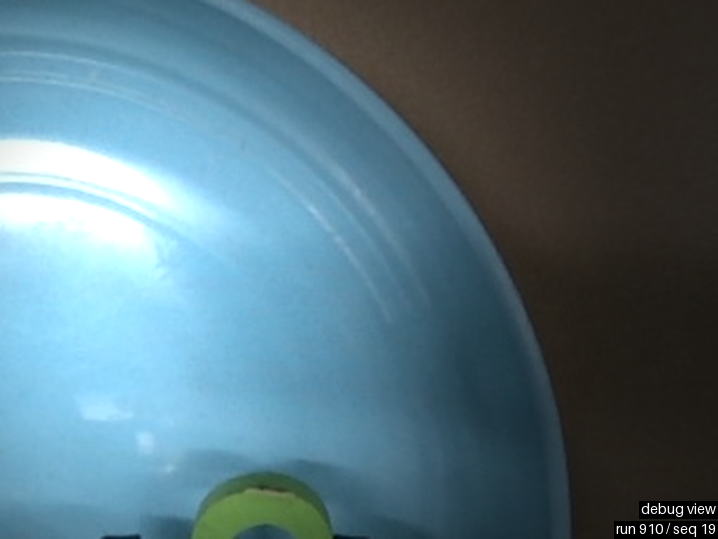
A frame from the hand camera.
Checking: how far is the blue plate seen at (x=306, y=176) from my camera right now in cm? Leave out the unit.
15.7
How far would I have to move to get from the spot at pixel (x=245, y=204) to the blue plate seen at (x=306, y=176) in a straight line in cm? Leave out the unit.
1.3
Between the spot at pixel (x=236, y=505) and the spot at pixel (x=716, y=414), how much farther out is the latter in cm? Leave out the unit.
3.1
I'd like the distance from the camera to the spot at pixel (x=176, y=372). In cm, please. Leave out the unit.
16.7
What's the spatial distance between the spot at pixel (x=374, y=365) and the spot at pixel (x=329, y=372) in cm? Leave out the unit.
0.8
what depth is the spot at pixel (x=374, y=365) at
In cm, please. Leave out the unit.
16.5
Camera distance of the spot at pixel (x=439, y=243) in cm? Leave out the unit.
14.8
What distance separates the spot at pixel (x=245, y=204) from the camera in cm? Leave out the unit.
16.2
